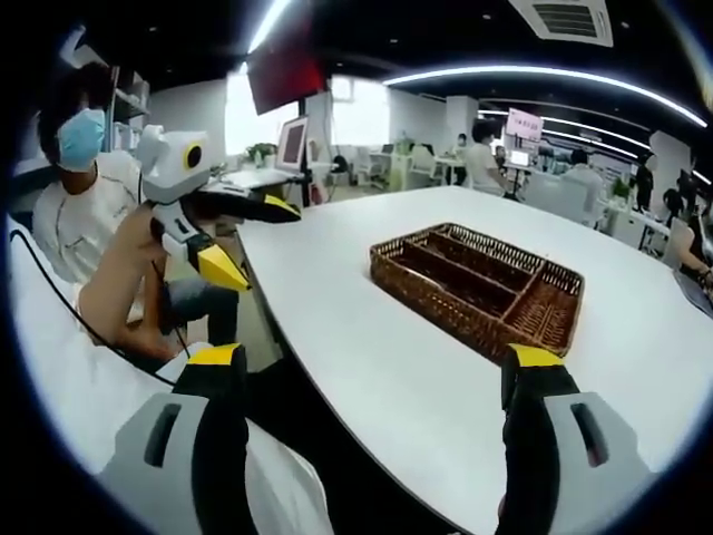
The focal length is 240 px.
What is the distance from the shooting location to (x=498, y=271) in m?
0.389

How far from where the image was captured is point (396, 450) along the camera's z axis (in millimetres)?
153

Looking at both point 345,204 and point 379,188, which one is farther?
point 379,188

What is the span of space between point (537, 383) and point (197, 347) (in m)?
0.496

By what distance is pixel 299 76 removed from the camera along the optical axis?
2.159 ft

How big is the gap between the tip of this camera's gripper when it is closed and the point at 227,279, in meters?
0.126

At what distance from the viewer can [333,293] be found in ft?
1.235

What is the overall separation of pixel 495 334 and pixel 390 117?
550.8cm

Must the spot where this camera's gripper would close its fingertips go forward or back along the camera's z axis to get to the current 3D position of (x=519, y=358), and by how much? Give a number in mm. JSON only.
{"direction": "back", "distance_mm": 48}

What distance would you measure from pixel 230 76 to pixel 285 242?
447.2 cm

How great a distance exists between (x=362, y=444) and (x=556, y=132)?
221.19 inches

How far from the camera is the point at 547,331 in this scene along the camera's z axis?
261 millimetres

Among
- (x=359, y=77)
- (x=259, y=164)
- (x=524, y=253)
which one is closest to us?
(x=524, y=253)

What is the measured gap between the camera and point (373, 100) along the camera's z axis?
4.455 metres

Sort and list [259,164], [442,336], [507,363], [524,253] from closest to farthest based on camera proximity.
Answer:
[507,363]
[442,336]
[524,253]
[259,164]

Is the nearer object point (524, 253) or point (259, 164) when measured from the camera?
point (524, 253)

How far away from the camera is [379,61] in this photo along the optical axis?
129.20 inches

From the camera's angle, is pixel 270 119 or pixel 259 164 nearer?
pixel 259 164

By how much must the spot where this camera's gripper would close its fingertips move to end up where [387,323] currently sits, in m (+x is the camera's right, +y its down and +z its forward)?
(0.012, 0.048, 0.188)

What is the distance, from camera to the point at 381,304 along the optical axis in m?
0.353

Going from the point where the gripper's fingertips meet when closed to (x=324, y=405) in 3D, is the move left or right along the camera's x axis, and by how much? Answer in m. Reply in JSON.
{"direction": "left", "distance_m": 0.060}

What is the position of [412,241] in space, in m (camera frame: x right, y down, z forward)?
(0.088, -0.016, 0.483)

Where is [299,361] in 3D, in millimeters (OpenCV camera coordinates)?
(-84, 134, 250)

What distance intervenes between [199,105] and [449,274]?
4.702 metres

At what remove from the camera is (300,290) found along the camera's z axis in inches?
15.04

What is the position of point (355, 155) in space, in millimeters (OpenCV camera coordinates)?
(-292, -1948, 4658)

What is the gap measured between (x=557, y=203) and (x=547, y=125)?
377.2 centimetres
